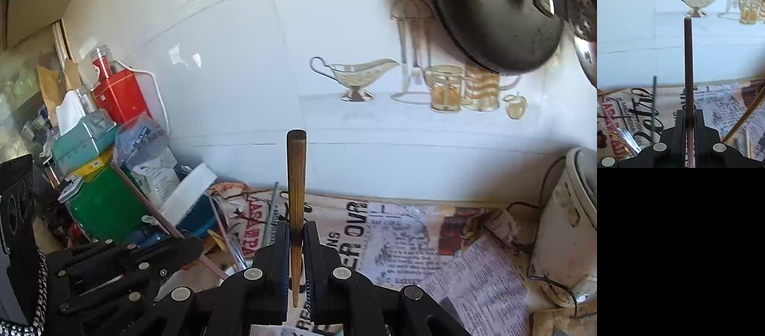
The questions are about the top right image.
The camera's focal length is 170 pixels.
Q: Figure out whether pixel <607, 104> or pixel <695, 132> is nearer the camera.
A: Pixel <695, 132>.
Q: Now find how far pixel <697, 16> is from pixel <680, 82>.
A: Around 202 mm.
Q: From the viewpoint of this shot, is pixel <670, 37> under 900 mm away? Yes or no?
A: Yes.
